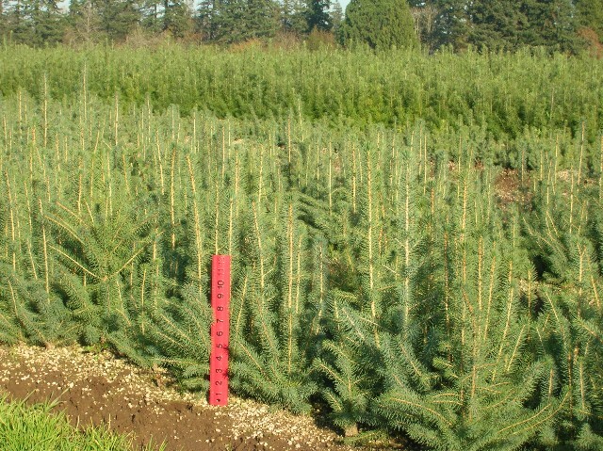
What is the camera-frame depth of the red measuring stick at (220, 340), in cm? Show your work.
Edge pixels: (221, 254), (218, 405)
True span across the view ≈ 30.7 cm
Span in the image = sqrt((221 - 218)^2 + (405 - 254)^2) = 151 px
Focal length ≈ 1360 px
Depth = focal length * true span / span in the image = 1360 * 30.7 / 151 = 276.5 cm
